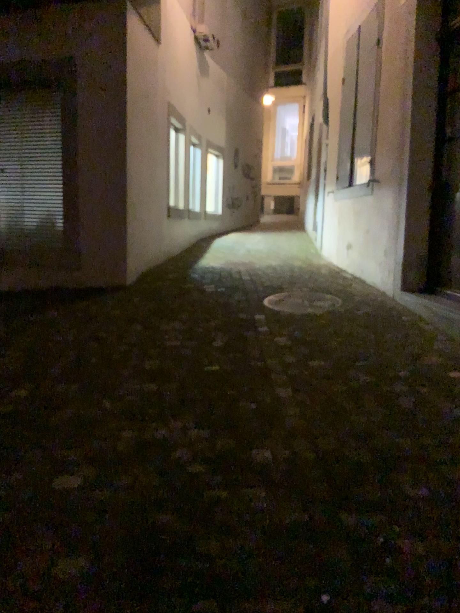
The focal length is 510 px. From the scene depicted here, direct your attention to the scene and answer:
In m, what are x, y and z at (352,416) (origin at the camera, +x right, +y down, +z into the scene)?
(0.59, 0.56, 2.47)

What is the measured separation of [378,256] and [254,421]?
3.03 metres

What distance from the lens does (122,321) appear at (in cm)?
407

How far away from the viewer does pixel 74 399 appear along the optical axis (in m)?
2.66

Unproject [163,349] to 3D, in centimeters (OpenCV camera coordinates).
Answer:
(-44, 33, 342)

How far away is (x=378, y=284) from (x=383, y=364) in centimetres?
199

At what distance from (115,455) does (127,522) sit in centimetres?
44

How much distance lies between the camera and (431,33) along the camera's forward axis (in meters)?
4.20

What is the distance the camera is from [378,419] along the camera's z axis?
2445 millimetres

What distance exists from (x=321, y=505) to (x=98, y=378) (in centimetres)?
158

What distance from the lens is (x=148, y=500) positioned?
185 centimetres

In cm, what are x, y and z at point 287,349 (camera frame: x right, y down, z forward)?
(38, 33, 338)

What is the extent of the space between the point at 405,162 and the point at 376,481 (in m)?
3.29

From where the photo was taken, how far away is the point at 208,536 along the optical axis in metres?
1.67

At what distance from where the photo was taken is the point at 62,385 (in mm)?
2852

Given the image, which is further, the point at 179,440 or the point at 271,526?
the point at 179,440

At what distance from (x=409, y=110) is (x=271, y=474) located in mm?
3606

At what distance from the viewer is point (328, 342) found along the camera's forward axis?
3506 mm

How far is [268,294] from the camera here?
15.8 ft
